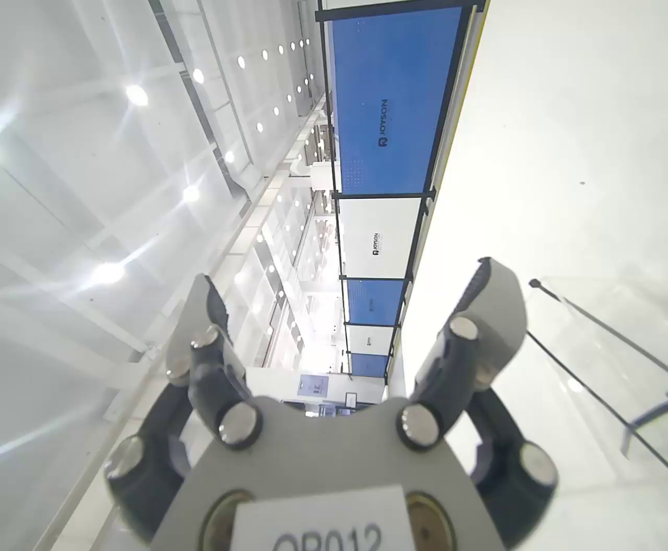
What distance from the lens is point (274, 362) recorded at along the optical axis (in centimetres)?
854.6

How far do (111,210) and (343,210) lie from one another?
5588mm

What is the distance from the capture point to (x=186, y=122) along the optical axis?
6423 mm

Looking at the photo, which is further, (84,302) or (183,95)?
(183,95)

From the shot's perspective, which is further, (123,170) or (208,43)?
(208,43)

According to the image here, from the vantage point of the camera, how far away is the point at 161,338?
20.992ft

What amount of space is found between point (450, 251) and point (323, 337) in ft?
28.93

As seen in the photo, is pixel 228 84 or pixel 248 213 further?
pixel 248 213

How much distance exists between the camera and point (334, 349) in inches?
332.73

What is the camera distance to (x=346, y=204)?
2.76 m

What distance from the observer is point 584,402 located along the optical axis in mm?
158

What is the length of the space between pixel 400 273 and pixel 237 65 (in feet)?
26.00

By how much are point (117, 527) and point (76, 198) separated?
6337 millimetres

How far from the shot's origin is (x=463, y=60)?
1.82 metres

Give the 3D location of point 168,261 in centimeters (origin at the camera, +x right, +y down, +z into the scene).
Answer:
(-481.7, -4.9, 659.2)

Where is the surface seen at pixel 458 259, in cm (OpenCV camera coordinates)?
(19.8, -0.6, 38.6)

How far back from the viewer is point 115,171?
16.692 ft
